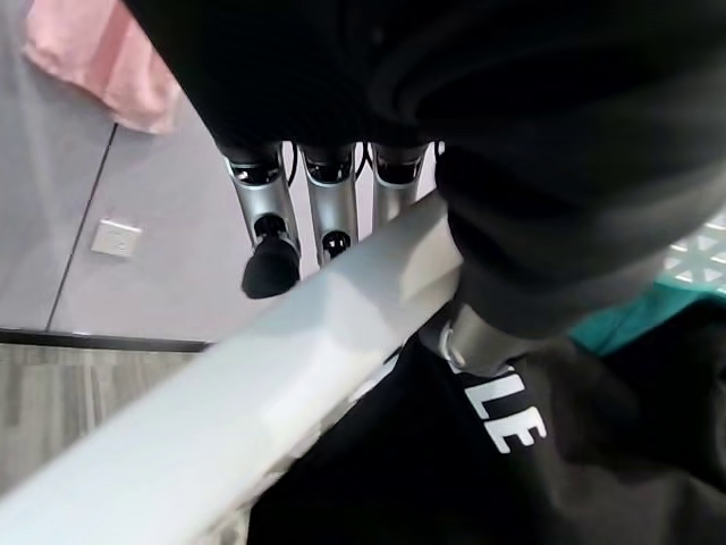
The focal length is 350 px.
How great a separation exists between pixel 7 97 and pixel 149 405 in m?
0.803

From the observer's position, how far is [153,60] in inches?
22.77

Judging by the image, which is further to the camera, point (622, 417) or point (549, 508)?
point (622, 417)

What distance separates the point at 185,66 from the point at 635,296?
3.89 inches

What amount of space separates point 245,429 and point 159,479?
16mm

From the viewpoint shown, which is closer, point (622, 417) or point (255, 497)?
point (255, 497)

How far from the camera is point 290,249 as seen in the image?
13.5 centimetres

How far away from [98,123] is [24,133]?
0.371 ft

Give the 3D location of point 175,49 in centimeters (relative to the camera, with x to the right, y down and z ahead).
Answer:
(-3.6, -4.5, 6.5)

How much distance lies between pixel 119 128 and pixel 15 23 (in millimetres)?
193

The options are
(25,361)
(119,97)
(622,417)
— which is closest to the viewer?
(622,417)

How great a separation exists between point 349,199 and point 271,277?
0.149ft

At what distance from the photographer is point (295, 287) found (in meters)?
0.091

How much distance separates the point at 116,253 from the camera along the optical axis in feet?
2.750

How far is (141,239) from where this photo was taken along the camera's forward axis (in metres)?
0.844

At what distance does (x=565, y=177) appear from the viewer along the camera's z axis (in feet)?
0.166

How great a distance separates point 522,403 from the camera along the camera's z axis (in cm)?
14.0

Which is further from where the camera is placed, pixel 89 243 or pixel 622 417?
pixel 89 243

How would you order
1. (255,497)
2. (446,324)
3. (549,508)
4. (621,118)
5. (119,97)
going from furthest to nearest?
(119,97) → (549,508) → (446,324) → (255,497) → (621,118)

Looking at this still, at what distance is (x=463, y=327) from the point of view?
0.326ft

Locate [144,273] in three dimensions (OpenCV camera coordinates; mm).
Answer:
(-579, -53, 911)

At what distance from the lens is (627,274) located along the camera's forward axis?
0.210 ft

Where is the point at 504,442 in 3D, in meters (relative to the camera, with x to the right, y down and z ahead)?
(0.052, 0.058, 0.138)
